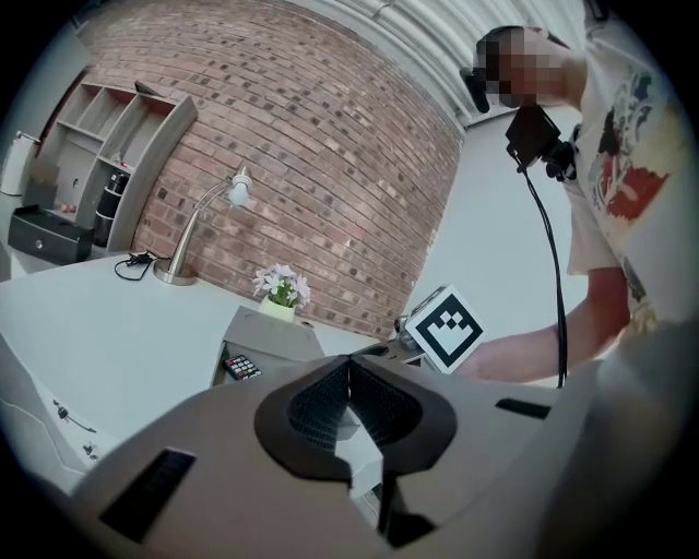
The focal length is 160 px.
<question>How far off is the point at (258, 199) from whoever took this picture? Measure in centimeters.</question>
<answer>About 56.0cm</answer>
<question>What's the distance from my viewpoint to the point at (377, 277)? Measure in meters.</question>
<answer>About 0.864m</answer>
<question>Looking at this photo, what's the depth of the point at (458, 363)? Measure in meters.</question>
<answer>About 0.127m</answer>
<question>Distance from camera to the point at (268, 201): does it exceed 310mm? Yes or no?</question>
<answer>Yes</answer>
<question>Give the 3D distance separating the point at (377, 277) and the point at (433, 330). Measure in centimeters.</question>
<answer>About 73.1cm</answer>
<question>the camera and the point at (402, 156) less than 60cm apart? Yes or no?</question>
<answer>No</answer>
